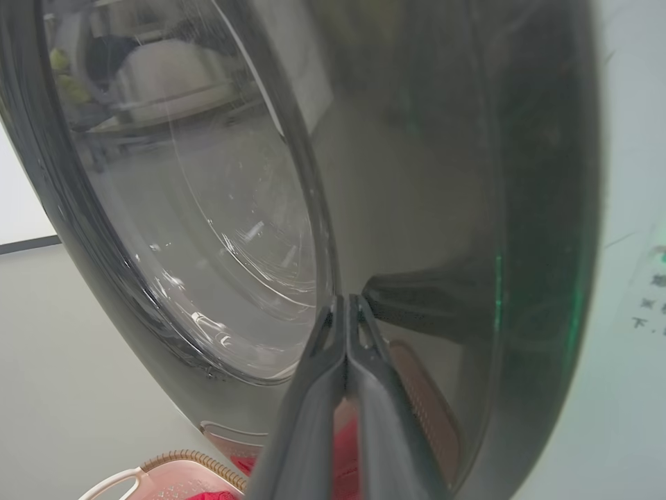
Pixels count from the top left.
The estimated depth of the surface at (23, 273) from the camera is 42.8 inches.
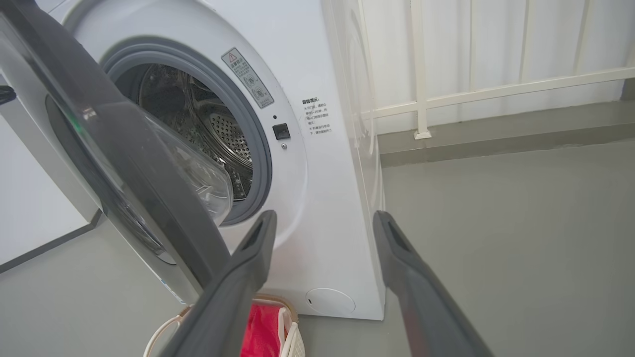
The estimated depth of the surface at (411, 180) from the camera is 36.9 inches.
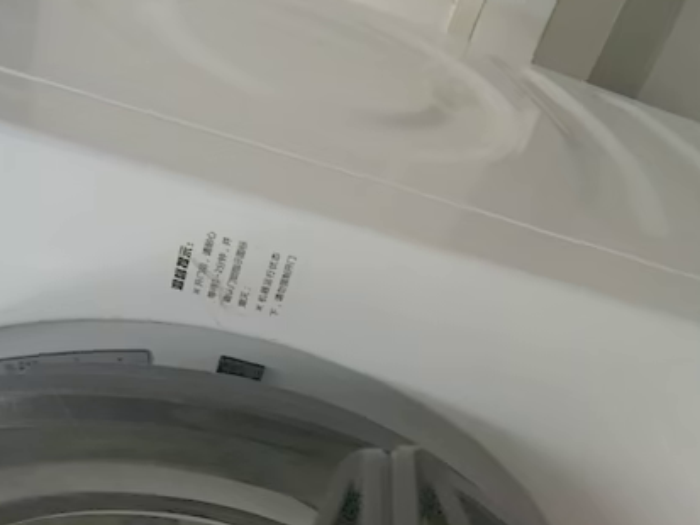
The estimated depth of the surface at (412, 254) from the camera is 12.7 inches.
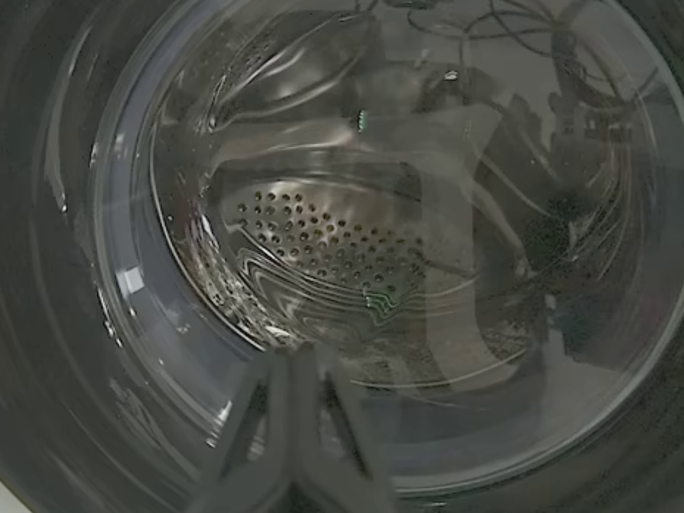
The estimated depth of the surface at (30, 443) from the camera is 13.6 inches.
